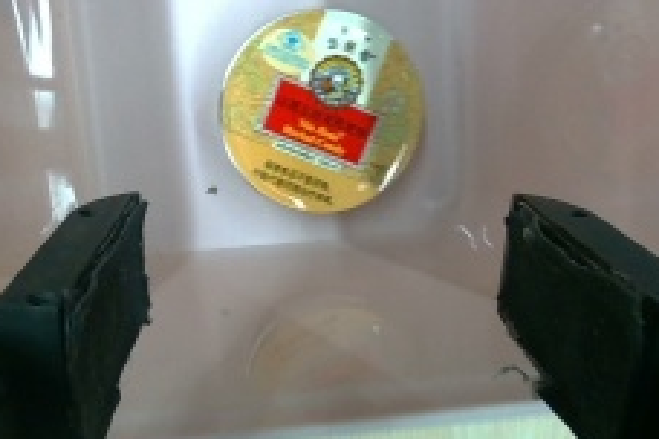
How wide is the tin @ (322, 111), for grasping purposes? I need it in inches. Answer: Around 2.7 inches, I'd say.
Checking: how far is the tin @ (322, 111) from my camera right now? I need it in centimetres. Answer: Roughly 21.3 centimetres from the viewpoint.
